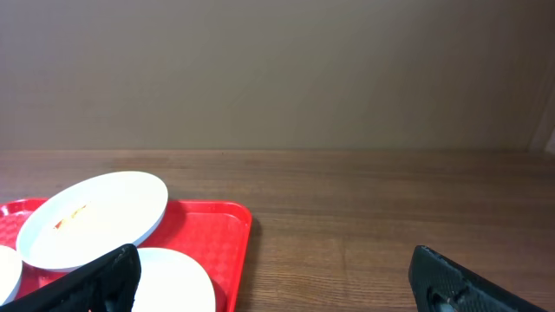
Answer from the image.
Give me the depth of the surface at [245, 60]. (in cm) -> It's 55.2 centimetres away.
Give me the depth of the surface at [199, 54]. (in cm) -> It's 55.2 centimetres away.
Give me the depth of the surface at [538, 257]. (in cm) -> It's 33.0 centimetres away.
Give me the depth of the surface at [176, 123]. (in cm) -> It's 62.0 centimetres away.
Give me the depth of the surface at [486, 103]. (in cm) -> It's 56.1 centimetres away.
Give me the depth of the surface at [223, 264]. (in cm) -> It's 33.1 centimetres away.
